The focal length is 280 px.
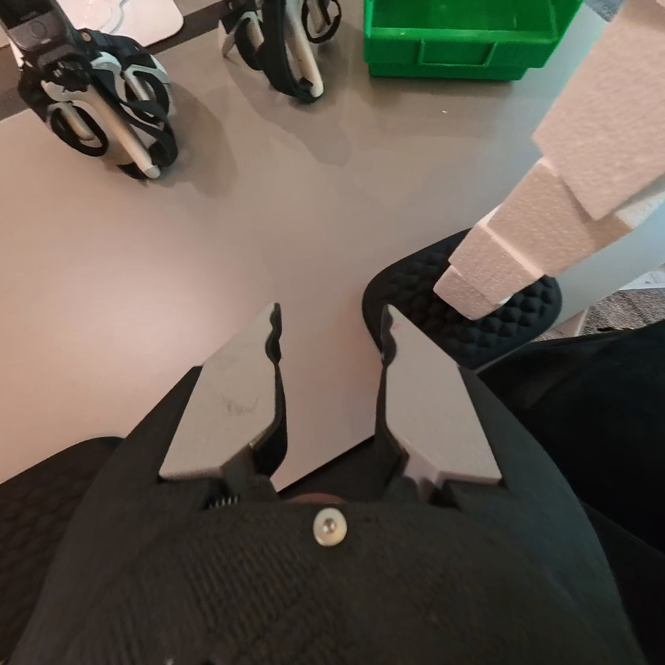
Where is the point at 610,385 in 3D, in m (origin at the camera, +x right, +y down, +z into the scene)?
(0.212, 0.040, 0.212)

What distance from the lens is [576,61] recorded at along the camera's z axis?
352 mm

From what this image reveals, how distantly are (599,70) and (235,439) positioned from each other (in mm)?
165

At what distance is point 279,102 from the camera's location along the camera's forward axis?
0.355 m

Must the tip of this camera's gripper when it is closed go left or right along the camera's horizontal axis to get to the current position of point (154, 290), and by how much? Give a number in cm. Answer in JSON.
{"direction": "left", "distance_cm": 19.1}

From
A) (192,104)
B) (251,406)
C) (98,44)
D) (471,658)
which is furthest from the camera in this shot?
(192,104)

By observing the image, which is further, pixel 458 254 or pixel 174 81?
pixel 174 81

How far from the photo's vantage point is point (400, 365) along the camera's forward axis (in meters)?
0.093

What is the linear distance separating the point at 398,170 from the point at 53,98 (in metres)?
0.354

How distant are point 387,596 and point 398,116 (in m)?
0.435

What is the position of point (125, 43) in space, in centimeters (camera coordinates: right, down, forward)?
(-20.3, -28.3, 27.3)

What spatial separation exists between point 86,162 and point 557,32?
548 mm

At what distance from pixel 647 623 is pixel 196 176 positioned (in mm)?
471

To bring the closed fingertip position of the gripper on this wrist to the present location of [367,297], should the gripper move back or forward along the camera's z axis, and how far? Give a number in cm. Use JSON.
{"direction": "forward", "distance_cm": 12.4}

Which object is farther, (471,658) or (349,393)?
(349,393)

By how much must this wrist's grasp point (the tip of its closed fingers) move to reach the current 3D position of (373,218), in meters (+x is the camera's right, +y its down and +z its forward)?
(0.047, -0.113, 0.159)

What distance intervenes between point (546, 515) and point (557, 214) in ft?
0.440

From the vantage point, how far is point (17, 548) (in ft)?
0.752

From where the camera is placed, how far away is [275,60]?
306 millimetres

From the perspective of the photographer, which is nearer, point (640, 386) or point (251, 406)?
point (251, 406)

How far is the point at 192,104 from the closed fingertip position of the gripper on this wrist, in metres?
0.390

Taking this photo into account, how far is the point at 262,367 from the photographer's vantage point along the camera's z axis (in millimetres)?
92

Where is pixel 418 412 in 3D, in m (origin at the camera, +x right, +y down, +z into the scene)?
(0.023, 0.022, 0.076)

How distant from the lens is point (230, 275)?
0.301 m

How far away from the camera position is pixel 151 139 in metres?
0.347

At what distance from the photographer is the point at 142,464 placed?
0.208 ft

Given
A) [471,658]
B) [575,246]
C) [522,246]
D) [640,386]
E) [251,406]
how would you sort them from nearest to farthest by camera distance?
[471,658], [251,406], [575,246], [522,246], [640,386]
